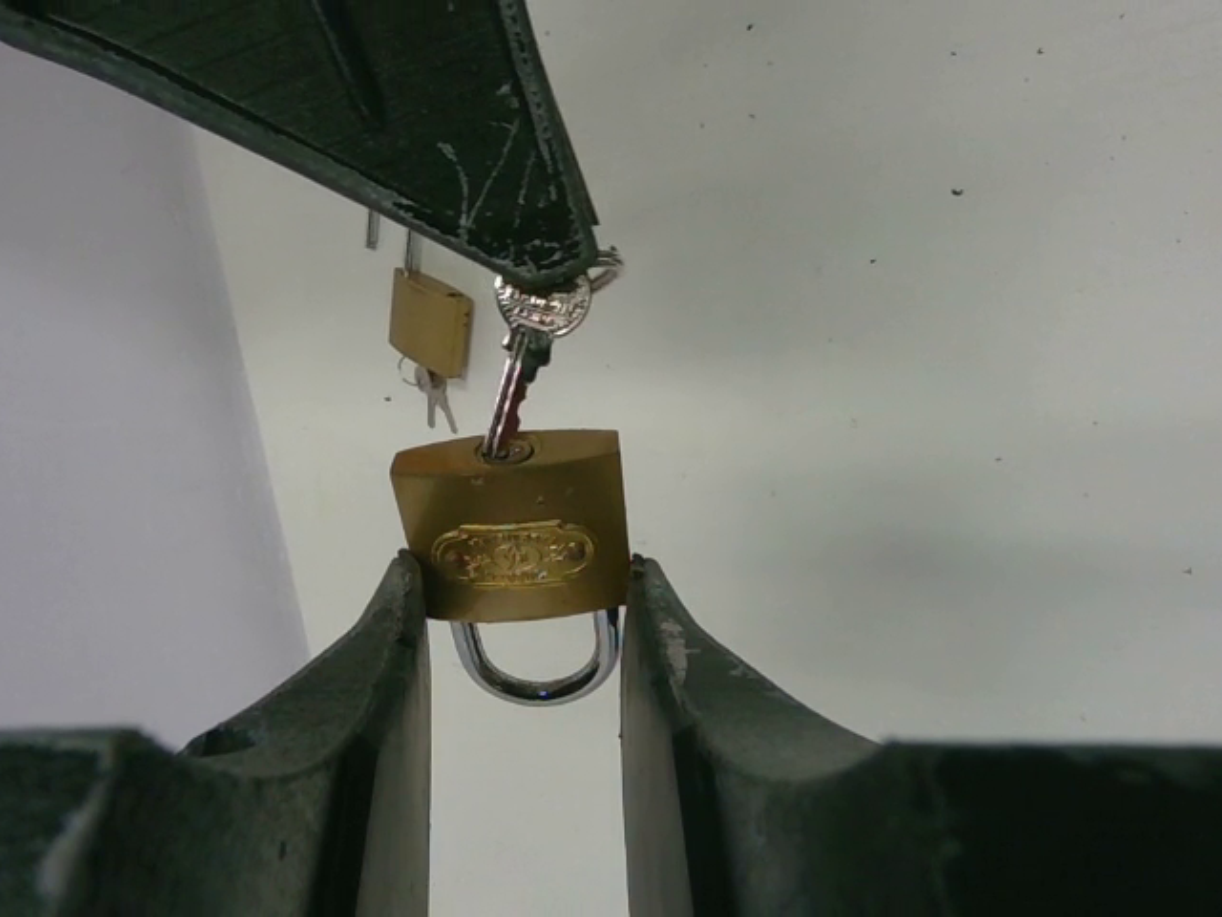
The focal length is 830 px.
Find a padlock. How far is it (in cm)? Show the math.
Position in the image: (512, 520)
Opposite edges: (405, 538), (626, 516)
Apparent span = √((626 − 405)² + (538 − 516)²) = 222 px
Real span ≈ 3.6 cm
Distance = focal length × real span / apparent span = 830 × 3.6 / 222 = 13.5 cm
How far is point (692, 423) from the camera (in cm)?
40.2
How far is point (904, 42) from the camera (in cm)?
29.4
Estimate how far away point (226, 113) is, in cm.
10.5
